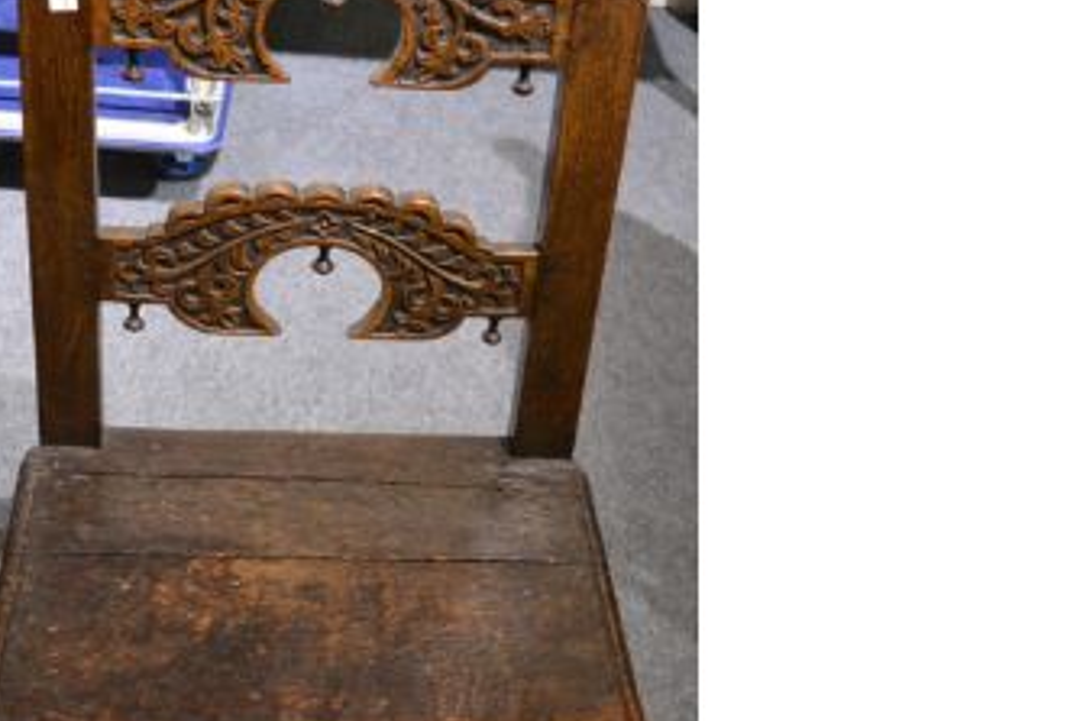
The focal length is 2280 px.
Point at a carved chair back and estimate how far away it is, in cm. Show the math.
Position in the image: (363, 221)
Endpoints: (27, 124), (622, 137)
Size in the image = sqrt((622 - 27)^2 + (137 - 124)^2) = 595 px
Real size ≈ 41.2 cm
Distance from the camera = focal length * real size / size in the image = 2280 * 41.2 / 595 = 157.9 cm
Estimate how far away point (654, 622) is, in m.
2.245
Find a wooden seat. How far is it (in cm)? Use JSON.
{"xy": [302, 615], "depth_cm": 162.2}
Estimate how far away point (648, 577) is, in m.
2.304
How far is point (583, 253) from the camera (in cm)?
166.2
